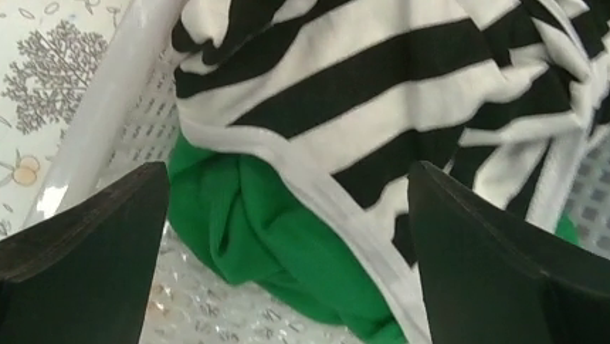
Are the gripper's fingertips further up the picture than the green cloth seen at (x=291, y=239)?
Yes.
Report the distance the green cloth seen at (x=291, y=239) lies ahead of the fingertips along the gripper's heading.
About 3.0 centimetres.
